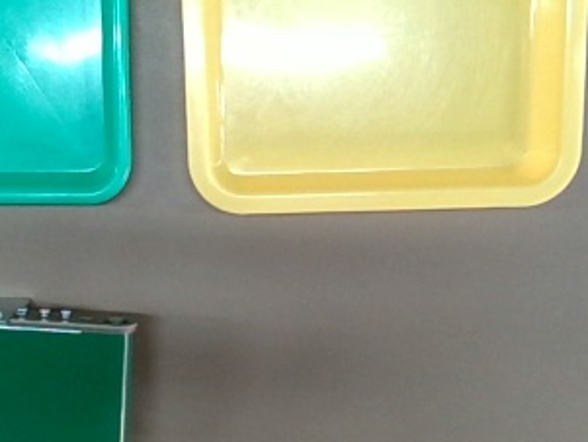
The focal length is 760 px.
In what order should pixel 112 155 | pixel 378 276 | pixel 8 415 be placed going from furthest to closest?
pixel 378 276 > pixel 112 155 > pixel 8 415

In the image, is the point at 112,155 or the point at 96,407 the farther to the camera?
the point at 112,155

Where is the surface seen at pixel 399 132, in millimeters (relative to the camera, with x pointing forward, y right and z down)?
(546, 73, -62)

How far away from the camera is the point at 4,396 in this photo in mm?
478

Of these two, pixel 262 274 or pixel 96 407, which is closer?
pixel 96 407

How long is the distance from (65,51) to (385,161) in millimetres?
238

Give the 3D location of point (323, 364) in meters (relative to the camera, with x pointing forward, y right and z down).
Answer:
(0.564, 0.021, 0.106)

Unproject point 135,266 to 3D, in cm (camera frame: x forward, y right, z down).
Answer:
(54.2, -11.5, 3.3)

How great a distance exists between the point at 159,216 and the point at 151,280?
48 millimetres

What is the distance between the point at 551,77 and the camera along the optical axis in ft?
1.750

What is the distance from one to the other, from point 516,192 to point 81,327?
1.007 feet

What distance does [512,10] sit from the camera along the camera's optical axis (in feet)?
1.771

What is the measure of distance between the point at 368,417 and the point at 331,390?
3.5 centimetres

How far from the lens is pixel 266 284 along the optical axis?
552mm

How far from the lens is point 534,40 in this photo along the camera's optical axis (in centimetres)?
54.1

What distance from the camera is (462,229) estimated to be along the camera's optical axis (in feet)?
1.834

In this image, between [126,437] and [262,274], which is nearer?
[126,437]

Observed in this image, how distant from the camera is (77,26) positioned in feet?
1.693

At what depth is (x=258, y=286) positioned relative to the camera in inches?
21.72

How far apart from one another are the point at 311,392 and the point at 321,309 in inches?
2.49

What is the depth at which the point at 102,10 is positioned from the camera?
20.25 inches

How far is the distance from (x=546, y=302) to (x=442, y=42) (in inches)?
7.97

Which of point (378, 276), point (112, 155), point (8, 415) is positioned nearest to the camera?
point (8, 415)
